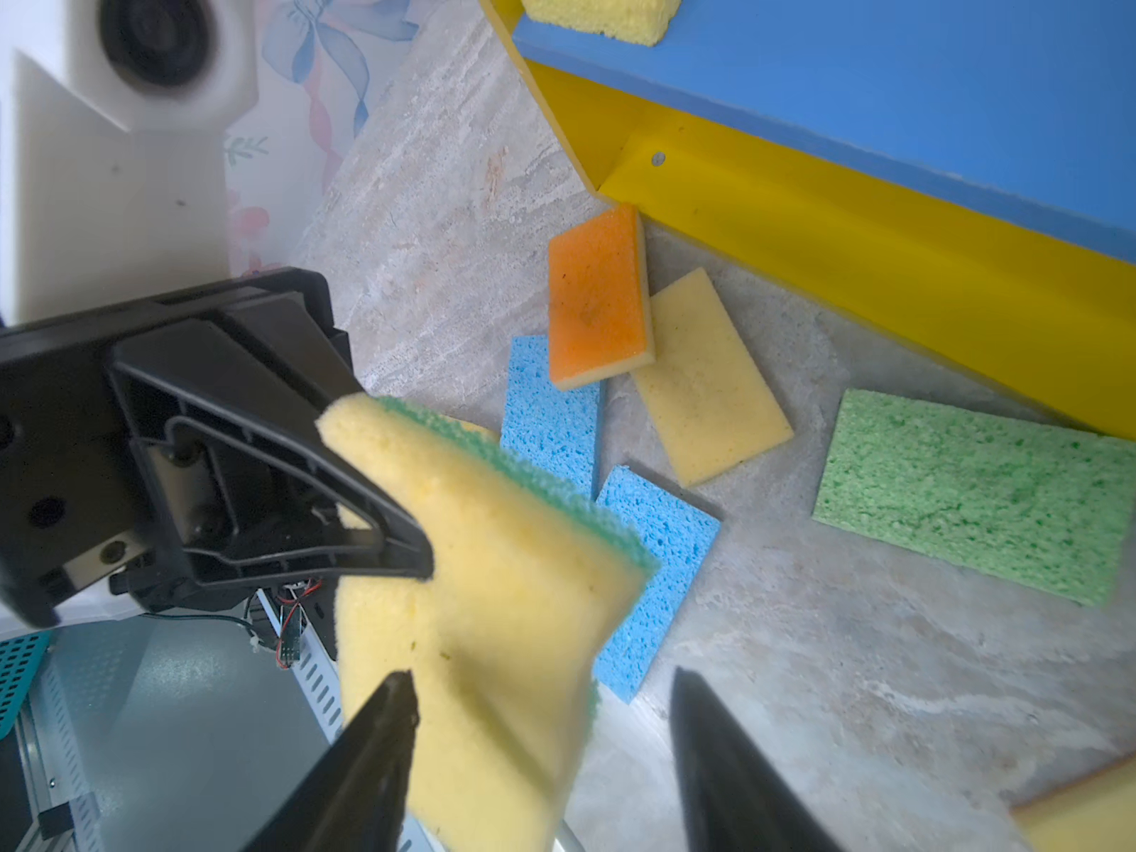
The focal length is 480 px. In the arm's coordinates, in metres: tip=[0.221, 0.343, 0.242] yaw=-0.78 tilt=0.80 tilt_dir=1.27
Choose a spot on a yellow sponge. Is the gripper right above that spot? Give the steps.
Yellow sponge: pixel (499, 631)
Where the gripper would land: (536, 698)
Offset right in the picture ≈ -0.001 m
Offset up in the picture ≈ 0.013 m
Picture right, in the arm's axes = (cos(yaw), sin(yaw)) = (cos(-0.78), sin(-0.78)) = (0.711, -0.703)
Picture up, in the arm's axes = (-sin(yaw), cos(yaw)) = (0.703, 0.711)
Move = offset right × picture right + offset up × picture up = -0.001 × (0.711, -0.703) + 0.013 × (0.703, 0.711) = (0.008, 0.010) m
New position = tip + move = (0.221, 0.343) + (0.008, 0.010) = (0.229, 0.353) m
Distance to move = √(0.008² + 0.010²) = 0.013 m
Lined up (within 0.02 m)? 0.013 < 0.02, so yes
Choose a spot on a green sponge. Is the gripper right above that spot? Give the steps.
Green sponge: pixel (1000, 495)
Where the gripper would land: (536, 698)
Offset right in the picture ≈ 0.149 m
Offset up in the picture ≈ 0.048 m
Picture right, in the arm's axes = (cos(yaw), sin(yaw)) = (cos(-0.78), sin(-0.78)) = (0.711, -0.703)
Picture up, in the arm's axes = (-sin(yaw), cos(yaw)) = (0.703, 0.711)
Move = offset right × picture right + offset up × picture up = 0.149 × (0.711, -0.703) + 0.048 × (0.703, 0.711) = (0.140, -0.071) m
New position = tip + move = (0.221, 0.343) + (0.140, -0.071) = (0.361, 0.272) m
Distance to move = √(0.140² + (-0.071)²) = 0.157 m
Lined up (within 0.02 m)? 0.157 ≥ 0.02, so no
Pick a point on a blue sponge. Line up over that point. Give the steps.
Blue sponge: pixel (551, 424)
Where the gripper would land: (536, 698)
Offset right in the picture ≈ -0.089 m (measured in the arm's xy plane; from this camera angle, the point appears right of the landing spot)
Offset up in the picture ≈ 0.105 m
Picture right, in the arm's axes = (cos(yaw), sin(yaw)) = (cos(-0.78), sin(-0.78)) = (0.711, -0.703)
Picture up, in the arm's axes = (-sin(yaw), cos(yaw)) = (0.703, 0.711)
Move = offset right × picture right + offset up × picture up = -0.089 × (0.711, -0.703) + 0.105 × (0.703, 0.711) = (0.011, 0.137) m
New position = tip + move = (0.221, 0.343) + (0.011, 0.137) = (0.232, 0.480) m
Distance to move = √(0.011² + 0.137²) = 0.137 m
Already lined up (within 0.02 m)? 0.137 ≥ 0.02, so no
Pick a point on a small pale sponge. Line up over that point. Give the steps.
Small pale sponge: pixel (716, 415)
Where the gripper would land: (536, 698)
Offset right in the picture ≈ 0.024 m
Offset up in the picture ≈ 0.098 m
Picture right, in the arm's axes = (cos(yaw), sin(yaw)) = (cos(-0.78), sin(-0.78)) = (0.711, -0.703)
Picture up, in the arm's axes = (-sin(yaw), cos(yaw)) = (0.703, 0.711)
Move = offset right × picture right + offset up × picture up = 0.024 × (0.711, -0.703) + 0.098 × (0.703, 0.711) = (0.086, 0.053) m
New position = tip + move = (0.221, 0.343) + (0.086, 0.053) = (0.307, 0.396) m
Distance to move = √(0.086² + 0.053²) = 0.101 m
Already lined up (within 0.02 m)? 0.101 ≥ 0.02, so no
